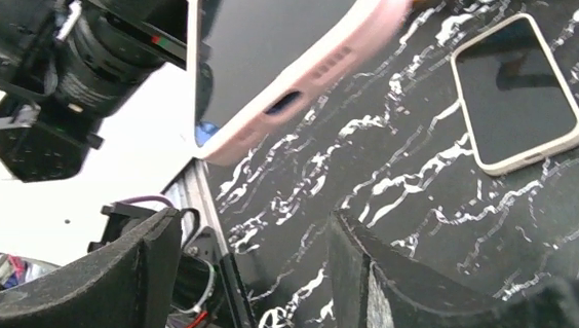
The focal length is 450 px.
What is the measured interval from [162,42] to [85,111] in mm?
115

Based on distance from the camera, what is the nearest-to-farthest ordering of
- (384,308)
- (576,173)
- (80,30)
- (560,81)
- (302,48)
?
(384,308) < (302,48) < (80,30) < (576,173) < (560,81)

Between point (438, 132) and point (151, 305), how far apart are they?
351 millimetres

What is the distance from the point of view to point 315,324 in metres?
0.392

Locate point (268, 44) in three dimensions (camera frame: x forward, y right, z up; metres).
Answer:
(0.113, -0.005, 0.030)

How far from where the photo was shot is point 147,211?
1.585 ft

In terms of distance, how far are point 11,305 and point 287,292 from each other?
0.390 meters

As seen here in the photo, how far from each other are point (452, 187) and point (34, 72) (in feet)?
1.041

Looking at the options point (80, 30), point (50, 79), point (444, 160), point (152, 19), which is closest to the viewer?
point (152, 19)

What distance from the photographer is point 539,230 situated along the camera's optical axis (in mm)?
299

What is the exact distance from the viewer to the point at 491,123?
1.207 feet

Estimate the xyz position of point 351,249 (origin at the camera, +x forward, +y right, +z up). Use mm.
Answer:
(102, 14, -19)

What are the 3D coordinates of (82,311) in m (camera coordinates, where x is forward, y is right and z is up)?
(0.070, -0.033, -0.023)

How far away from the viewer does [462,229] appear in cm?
34.0

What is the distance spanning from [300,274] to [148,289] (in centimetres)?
34.4

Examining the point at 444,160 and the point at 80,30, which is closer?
the point at 80,30

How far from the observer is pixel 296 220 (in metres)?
0.488

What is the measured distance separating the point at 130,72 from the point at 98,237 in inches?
9.44

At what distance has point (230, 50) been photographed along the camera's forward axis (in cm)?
13.1

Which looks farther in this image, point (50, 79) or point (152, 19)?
point (50, 79)

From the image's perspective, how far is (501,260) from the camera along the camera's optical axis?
0.307 meters

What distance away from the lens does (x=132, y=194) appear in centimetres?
77.0
